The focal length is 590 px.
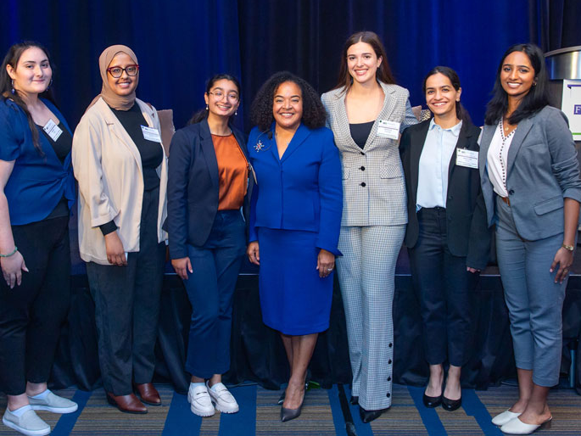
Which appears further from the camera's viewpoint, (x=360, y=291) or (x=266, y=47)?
(x=266, y=47)

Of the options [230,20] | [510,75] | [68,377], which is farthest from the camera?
[230,20]

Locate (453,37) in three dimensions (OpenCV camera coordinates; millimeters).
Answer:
(1326, -1469, 4870)

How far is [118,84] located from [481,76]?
339 centimetres

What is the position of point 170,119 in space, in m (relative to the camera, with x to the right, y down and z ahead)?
(-0.85, -0.70, 4.15)

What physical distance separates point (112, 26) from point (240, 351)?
9.93 feet

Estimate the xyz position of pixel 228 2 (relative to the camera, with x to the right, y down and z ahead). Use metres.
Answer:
(-0.48, -1.68, 4.59)

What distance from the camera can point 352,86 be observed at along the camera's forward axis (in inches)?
99.2

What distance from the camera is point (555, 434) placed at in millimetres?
2478

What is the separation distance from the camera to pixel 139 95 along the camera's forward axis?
4.68 m

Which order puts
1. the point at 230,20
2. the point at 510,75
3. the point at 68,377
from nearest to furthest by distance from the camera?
the point at 510,75 → the point at 68,377 → the point at 230,20

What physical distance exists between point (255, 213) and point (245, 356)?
2.73 feet

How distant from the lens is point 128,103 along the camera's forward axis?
2476mm

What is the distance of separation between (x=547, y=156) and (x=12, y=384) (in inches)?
92.2

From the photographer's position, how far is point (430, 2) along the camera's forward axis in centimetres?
481

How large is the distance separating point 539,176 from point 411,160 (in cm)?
49

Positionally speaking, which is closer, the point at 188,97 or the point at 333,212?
the point at 333,212

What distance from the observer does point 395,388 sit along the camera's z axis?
292cm

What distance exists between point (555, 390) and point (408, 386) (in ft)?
2.33

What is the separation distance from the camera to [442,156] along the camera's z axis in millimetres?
2484

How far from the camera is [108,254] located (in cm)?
237

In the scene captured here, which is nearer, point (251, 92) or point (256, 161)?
point (256, 161)

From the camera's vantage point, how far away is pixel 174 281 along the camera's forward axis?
109 inches
